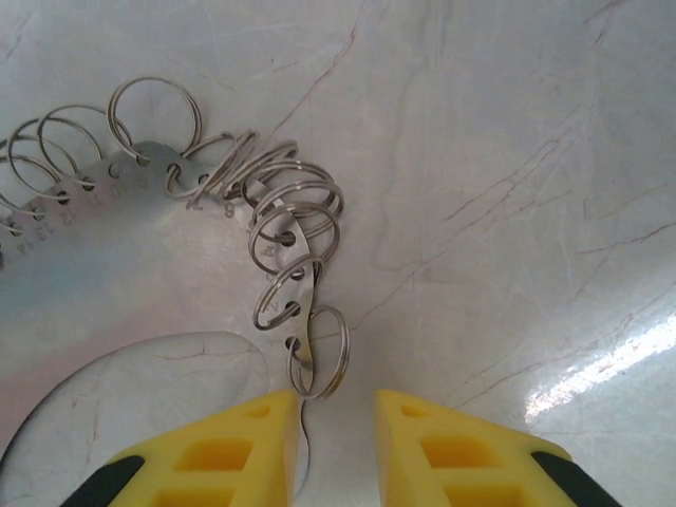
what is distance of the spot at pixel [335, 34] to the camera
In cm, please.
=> 10.4 cm, roughly.
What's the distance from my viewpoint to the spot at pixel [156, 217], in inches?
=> Estimated at 4.6 in.
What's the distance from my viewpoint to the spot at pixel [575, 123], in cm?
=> The camera is 9.4 cm from the spot at pixel [575, 123].
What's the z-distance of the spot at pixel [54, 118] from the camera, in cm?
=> Maybe 12.2 cm.
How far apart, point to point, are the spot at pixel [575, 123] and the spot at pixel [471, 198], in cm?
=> Approximately 2.8 cm.
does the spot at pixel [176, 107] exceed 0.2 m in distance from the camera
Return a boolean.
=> False
